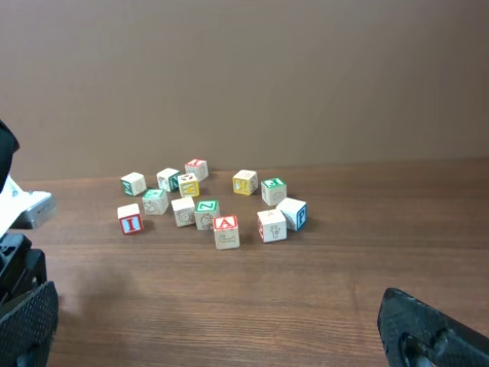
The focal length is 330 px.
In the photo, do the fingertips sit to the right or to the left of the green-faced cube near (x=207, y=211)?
Right.
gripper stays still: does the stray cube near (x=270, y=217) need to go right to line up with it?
No.
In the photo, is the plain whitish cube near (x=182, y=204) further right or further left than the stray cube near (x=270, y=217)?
Left.
